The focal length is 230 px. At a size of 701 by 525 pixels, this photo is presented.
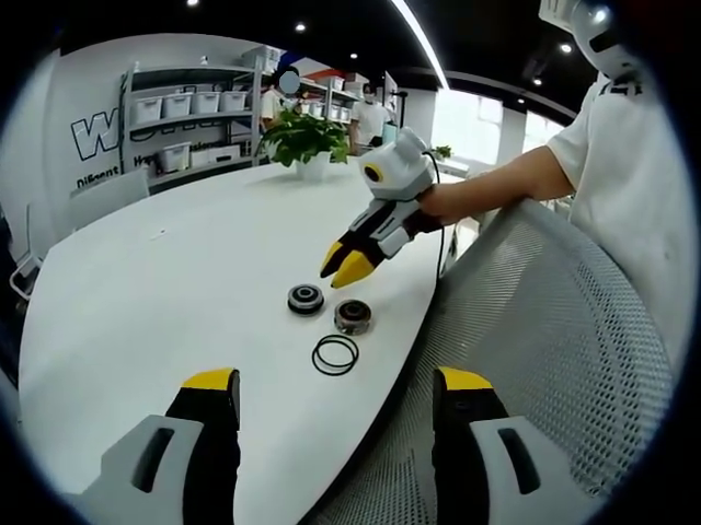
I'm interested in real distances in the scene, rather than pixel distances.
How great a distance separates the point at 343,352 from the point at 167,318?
232 mm

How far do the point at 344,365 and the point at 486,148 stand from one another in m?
5.91

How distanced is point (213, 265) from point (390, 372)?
0.32m

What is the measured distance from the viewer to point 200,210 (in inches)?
22.72

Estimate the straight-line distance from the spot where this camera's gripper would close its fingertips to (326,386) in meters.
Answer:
0.10

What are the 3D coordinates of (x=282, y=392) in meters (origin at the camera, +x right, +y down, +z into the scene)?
(-0.058, 0.114, 0.183)

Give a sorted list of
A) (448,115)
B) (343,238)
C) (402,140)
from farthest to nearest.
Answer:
(448,115) → (343,238) → (402,140)

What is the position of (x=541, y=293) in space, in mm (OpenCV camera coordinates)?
(177, 24, 153)

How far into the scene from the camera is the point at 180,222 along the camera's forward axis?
49.8 cm

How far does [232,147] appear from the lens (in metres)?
2.22

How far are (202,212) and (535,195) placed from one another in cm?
75.7

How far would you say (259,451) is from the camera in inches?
5.12

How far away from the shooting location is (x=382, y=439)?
15.9 centimetres

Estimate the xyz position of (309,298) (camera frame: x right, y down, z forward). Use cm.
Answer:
(-4.4, 3.7, 27.0)

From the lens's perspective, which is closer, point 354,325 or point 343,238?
point 354,325

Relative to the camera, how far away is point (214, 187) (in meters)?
0.82

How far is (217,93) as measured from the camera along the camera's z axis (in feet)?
5.04

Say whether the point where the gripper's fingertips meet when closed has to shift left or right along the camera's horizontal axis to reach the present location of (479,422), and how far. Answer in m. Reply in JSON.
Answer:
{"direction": "right", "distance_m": 0.041}

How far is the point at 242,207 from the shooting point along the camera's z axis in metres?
0.60

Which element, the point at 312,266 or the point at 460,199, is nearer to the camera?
the point at 460,199

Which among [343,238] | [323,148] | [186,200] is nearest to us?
[343,238]

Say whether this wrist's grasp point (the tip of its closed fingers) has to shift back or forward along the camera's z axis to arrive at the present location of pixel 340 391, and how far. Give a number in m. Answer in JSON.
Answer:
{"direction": "forward", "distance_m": 0.075}

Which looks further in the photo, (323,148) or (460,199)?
(323,148)

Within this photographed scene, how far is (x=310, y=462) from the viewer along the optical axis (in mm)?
129

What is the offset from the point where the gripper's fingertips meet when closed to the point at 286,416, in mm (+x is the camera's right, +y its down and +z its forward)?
(-54, 69, 47)

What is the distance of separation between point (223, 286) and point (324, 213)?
1.108 feet

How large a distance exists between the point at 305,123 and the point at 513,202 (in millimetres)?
817
